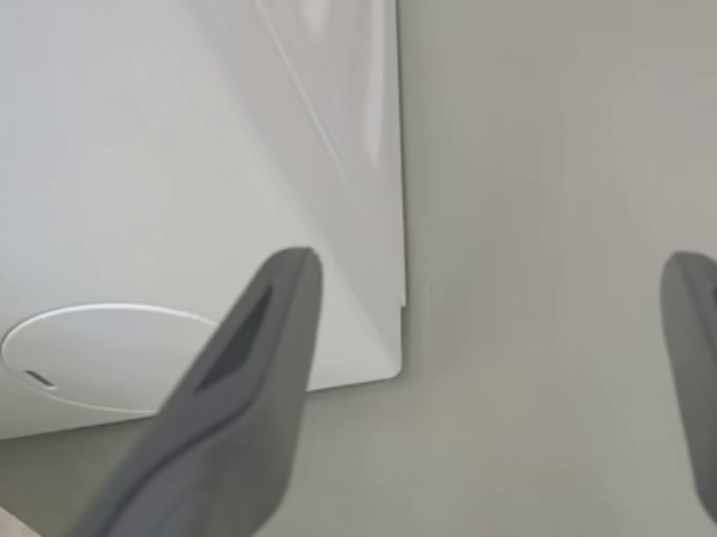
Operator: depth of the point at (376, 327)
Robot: The camera is separated from the point at (376, 327) by 38.2 cm.
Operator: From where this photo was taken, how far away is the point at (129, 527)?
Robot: The z-distance from the camera to the point at (129, 527) is 7.3 cm.
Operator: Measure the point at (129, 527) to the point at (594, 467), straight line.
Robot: The point at (594, 467) lies at a distance from the point at (129, 527) of about 33.5 cm.
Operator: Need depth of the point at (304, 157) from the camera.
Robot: The depth of the point at (304, 157) is 31.3 cm.
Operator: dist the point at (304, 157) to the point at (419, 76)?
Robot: Straight-line distance, the point at (304, 157) to the point at (419, 76): 24.0 cm.
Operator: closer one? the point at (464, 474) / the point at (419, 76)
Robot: Between the point at (464, 474) and the point at (419, 76), the lens is nearest to the point at (464, 474).
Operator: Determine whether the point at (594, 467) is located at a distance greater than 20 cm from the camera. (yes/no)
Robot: Yes.
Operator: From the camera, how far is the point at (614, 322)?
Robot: Along the camera's viewing axis, the point at (614, 322) is 40.7 cm out.
